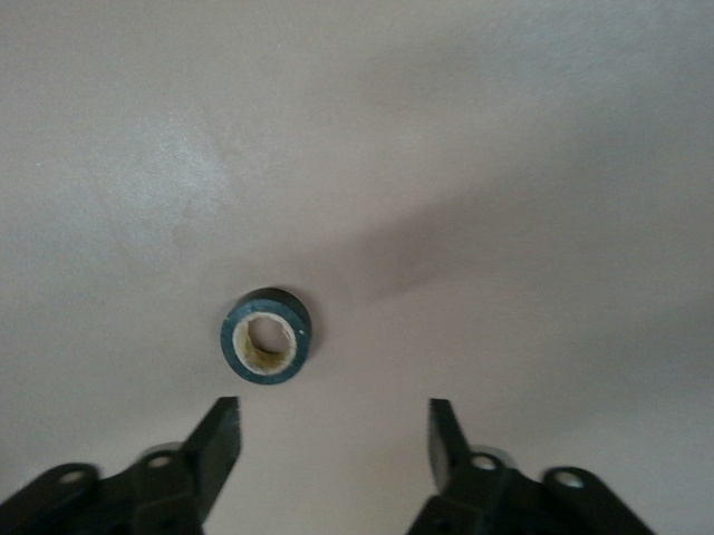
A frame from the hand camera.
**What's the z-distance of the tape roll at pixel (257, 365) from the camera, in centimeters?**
24.8 cm.

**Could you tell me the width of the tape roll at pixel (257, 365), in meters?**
0.049 m.

